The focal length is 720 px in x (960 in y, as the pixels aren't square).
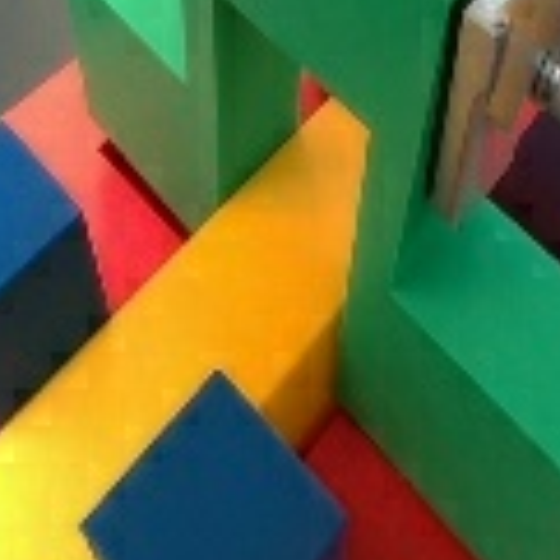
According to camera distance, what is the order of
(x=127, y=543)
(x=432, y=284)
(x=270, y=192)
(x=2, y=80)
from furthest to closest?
(x=2, y=80), (x=270, y=192), (x=432, y=284), (x=127, y=543)

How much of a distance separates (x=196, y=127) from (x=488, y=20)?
0.283 feet

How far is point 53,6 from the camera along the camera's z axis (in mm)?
347

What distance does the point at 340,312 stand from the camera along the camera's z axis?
16.6 cm

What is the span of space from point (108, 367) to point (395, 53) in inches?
3.40

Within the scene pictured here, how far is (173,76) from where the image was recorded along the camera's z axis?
0.533 feet

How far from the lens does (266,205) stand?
0.18 m

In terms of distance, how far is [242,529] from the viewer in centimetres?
11.6

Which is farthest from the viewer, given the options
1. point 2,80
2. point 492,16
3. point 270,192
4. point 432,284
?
point 2,80

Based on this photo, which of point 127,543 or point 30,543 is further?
point 30,543

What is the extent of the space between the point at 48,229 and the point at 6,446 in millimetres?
36

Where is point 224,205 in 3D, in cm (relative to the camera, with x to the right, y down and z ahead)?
(-1.3, -1.4, 17.5)

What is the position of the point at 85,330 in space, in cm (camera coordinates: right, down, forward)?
(-4.4, 0.8, 16.7)

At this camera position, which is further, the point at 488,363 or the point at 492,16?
the point at 488,363

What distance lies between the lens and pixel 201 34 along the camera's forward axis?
146 mm

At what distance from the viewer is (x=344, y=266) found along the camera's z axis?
0.562ft

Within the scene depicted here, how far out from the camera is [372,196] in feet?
0.42

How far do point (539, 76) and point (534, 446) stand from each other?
5.1 centimetres

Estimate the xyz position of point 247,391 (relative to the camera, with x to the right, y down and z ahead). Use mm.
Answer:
(-7, 18, 157)

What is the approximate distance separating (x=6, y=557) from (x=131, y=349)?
0.130 ft

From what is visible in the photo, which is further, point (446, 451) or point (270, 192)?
point (270, 192)

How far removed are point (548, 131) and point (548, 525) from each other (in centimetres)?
8.4

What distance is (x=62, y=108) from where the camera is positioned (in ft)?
0.78
